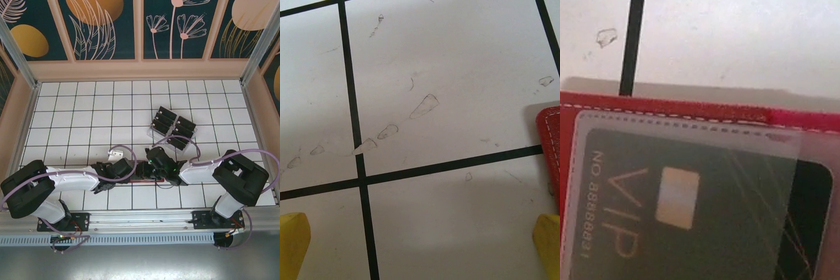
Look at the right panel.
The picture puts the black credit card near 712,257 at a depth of 90 mm.
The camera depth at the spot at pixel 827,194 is 81 mm.
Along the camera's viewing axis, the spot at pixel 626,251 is 99 mm out.
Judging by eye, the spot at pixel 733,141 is 89 mm from the camera.
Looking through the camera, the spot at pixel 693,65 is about 105 mm away.
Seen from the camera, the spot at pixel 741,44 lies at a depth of 100 mm.
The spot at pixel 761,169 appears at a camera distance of 87 mm.
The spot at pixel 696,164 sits 93 mm from the camera.
